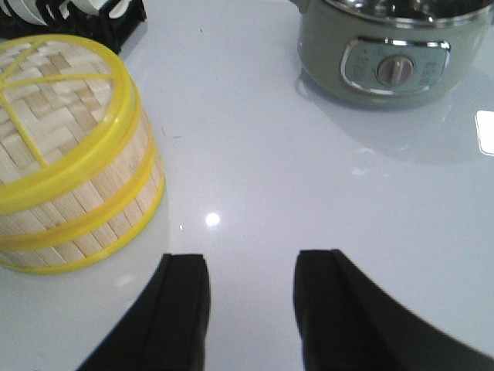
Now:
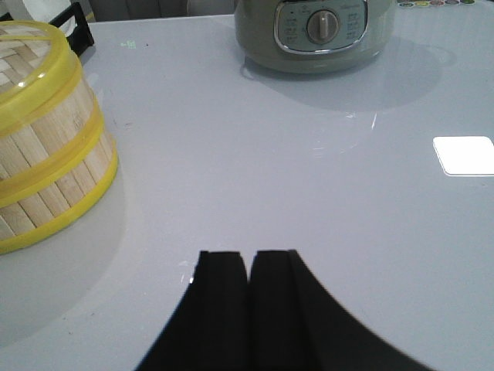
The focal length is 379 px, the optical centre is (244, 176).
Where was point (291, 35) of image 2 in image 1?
[359, 72]
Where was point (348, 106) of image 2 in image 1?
[403, 156]
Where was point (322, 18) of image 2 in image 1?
[397, 64]
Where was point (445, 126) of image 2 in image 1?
out of view
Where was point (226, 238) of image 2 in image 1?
[260, 300]
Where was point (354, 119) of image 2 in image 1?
[407, 175]
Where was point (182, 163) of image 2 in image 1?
[226, 198]
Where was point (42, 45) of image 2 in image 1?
[105, 87]
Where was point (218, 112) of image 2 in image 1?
[267, 138]
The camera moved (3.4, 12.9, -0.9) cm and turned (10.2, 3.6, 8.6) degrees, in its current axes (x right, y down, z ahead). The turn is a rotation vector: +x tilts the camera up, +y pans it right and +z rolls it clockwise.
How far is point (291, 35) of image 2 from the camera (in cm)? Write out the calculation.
In image 1: (359, 72)
Lens distortion: small
With the camera's turn undone = (359, 72) rotated by (-10.2, -3.6, -8.6) degrees = (319, 129)
Disparity in y = 129 - 35 = 94 px
Pixels from centre = 129 - 176 = -47 px
Depth = (focal length * move down - pixels from centre * move ahead) / disparity = (379 * 12.9 - (-47) * (-0.9)) / 94 = (4889.1 - 42.3) / 94 = 4846.8 / 94 = 51.6 cm
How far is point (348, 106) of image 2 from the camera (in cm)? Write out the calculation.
In image 1: (403, 156)
Lens distortion: small
With the camera's turn undone = (403, 156) rotated by (-10.2, -3.6, -8.6) degrees = (376, 202)
Disparity in y = 202 - 106 = 96 px
Pixels from centre = 202 - 176 = 26 px
Depth = (focal length * move down - pixels from centre * move ahead) / disparity = (379 * 12.9 - 26 * (-0.9)) / 96 = (4889.1 - (-23.4)) / 96 = 4912.5 / 96 = 51.2 cm
